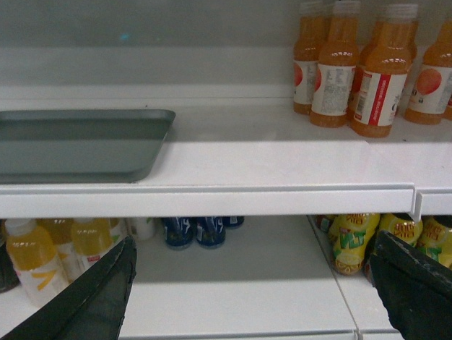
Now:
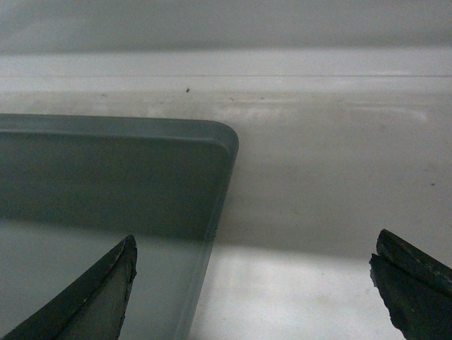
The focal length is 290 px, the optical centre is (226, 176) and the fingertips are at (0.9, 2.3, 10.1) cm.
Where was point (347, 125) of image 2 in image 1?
[225, 114]
